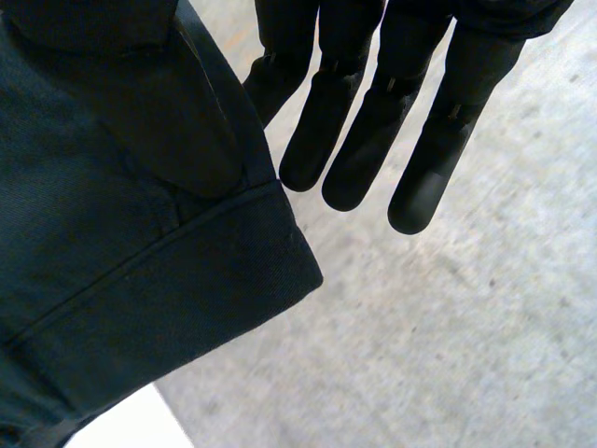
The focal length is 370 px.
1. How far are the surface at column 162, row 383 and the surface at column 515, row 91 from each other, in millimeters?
Just about 853 millimeters.
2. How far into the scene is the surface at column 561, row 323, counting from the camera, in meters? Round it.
It's about 0.57 meters away.
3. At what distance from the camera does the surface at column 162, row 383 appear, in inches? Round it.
28 inches or so.
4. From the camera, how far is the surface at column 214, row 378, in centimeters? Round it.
Estimated at 68 centimeters.
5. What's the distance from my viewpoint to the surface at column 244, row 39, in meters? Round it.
0.80 meters from the camera.
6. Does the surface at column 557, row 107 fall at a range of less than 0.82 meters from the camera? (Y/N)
Y
